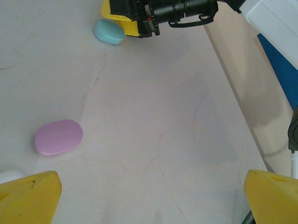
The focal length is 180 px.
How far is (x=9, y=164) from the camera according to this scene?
8.43 inches

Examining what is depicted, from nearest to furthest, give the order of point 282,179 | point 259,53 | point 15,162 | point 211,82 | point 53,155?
1. point 282,179
2. point 15,162
3. point 53,155
4. point 211,82
5. point 259,53

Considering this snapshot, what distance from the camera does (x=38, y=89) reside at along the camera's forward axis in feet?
0.859

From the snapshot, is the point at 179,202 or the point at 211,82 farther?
the point at 211,82

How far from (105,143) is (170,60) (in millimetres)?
294

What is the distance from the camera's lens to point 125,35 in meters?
0.404

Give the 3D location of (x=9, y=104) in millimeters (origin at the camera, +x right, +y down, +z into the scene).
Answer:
(-180, -10, 234)

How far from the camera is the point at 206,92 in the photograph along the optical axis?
1.781ft

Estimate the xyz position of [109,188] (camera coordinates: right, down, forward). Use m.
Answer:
(-0.060, 0.116, 0.276)

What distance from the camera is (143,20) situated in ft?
1.078

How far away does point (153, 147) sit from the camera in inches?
13.93

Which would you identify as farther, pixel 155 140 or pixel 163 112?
pixel 163 112

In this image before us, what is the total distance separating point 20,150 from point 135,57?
0.280 m

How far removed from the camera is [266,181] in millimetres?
77

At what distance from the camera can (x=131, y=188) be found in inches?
11.69

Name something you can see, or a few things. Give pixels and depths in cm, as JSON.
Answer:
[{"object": "pink case", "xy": [58, 137], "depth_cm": 23.2}]

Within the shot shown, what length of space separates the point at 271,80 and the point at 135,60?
0.509 m

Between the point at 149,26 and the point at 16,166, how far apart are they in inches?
12.03
